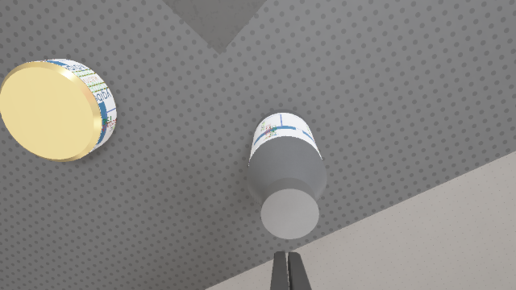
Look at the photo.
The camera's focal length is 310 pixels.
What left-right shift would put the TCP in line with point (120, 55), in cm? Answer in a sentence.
The lateral shift required before the jaws line up with point (120, 55) is 13.5cm left.
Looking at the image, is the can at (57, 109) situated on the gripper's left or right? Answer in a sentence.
For alignment with the can at (57, 109), the direction of travel is left.
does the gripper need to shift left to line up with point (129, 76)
Yes.
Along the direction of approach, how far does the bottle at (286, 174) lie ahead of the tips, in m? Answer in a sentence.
Along the tool axis, the bottle at (286, 174) sits beyond the tool tip by 0.063m.
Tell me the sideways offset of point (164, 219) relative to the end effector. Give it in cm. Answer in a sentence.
For the fingers to line up with point (164, 219), the hand should shift 11.3cm left.
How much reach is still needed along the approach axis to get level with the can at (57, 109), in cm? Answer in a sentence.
Counting only the direction the gripper points, the can at (57, 109) is ahead of the jaw tips by 14.5cm.
